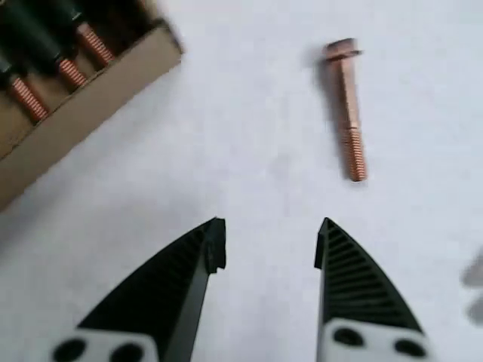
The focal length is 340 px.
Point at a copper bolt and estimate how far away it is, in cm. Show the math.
Location: (339, 52)
Edge pixels: (340, 41), (365, 178)
Size in the image = sqrt((365 - 340)**2 + (178 - 41)**2) = 139 px
True size ~ 7.5 cm
Depth = focal length * true size / size in the image = 340 * 7.5 / 139 = 18.3 cm
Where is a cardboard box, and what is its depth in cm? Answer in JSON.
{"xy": [31, 148], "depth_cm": 15.6}
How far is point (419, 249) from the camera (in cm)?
19.9
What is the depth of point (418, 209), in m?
0.198
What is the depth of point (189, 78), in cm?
19.2
